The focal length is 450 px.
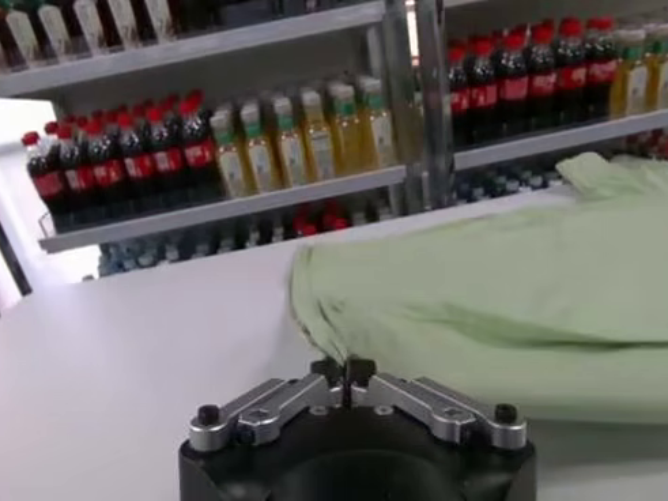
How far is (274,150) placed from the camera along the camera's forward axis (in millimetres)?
1076

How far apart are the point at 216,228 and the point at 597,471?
1.207 m

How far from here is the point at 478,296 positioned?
0.374 metres

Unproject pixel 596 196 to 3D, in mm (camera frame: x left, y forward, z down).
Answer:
(-306, 536, -62)

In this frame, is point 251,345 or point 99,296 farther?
point 99,296

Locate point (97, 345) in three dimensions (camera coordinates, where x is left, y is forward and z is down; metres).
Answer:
(0.221, 0.407, 0.088)

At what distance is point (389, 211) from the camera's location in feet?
4.060

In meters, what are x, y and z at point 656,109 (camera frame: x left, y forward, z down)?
(-0.784, 1.125, -0.342)

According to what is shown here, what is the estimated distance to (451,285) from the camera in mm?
395

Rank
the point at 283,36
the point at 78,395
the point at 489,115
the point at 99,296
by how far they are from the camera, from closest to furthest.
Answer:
1. the point at 78,395
2. the point at 99,296
3. the point at 283,36
4. the point at 489,115

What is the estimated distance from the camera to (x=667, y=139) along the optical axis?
1.284 meters

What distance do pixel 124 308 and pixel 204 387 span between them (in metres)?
0.188

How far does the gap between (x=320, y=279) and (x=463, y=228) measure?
166mm

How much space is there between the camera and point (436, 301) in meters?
0.372

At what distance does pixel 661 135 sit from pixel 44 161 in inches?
63.72

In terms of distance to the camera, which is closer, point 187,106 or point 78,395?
point 78,395

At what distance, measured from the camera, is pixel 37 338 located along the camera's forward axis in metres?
0.434

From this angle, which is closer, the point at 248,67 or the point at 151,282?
the point at 151,282

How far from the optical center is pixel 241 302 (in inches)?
17.29

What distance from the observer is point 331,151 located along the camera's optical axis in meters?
1.060

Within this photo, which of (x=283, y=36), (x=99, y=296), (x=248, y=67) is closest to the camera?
(x=99, y=296)

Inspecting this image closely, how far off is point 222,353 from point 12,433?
0.159 m

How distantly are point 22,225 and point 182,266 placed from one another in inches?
60.45
